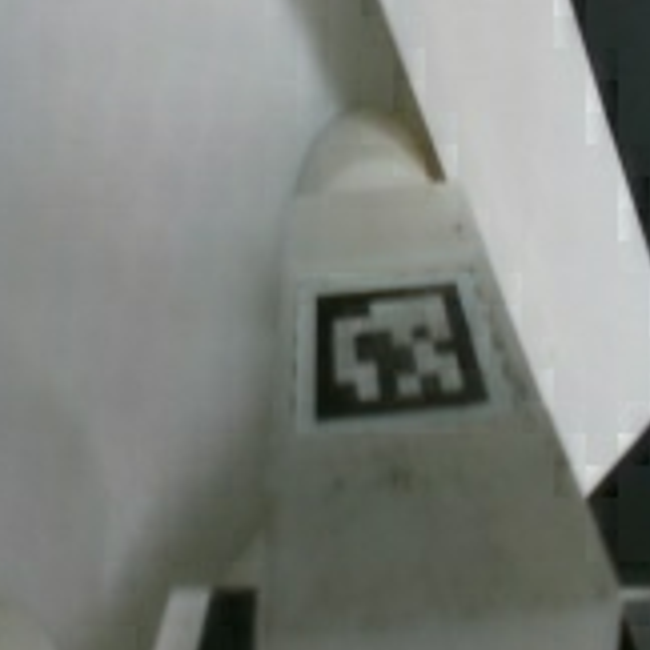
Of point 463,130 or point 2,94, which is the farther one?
point 2,94

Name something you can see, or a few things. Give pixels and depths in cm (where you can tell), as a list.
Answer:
- leg (507, 122): 11.2 cm
- fiducial tag (403, 351)

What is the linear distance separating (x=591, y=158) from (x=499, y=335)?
0.143ft

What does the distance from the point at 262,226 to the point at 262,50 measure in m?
0.02

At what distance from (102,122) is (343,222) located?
6.4 centimetres

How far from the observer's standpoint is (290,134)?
14.0cm

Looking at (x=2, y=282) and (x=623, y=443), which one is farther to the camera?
(x=2, y=282)

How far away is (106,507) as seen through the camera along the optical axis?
0.16 metres

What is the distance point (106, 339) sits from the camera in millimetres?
150

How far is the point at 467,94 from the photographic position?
0.364 feet

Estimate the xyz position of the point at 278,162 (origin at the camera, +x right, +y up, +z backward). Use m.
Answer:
(-0.010, 0.020, -0.141)

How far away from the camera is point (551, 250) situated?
11.7cm

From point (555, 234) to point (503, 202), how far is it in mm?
11

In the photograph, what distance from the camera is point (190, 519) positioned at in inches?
6.34

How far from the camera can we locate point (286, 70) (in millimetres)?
137

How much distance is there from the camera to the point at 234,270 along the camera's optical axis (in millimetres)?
147

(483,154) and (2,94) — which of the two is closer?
(483,154)

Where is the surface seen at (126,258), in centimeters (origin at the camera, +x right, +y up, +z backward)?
(-4.4, 0.8, -14.6)
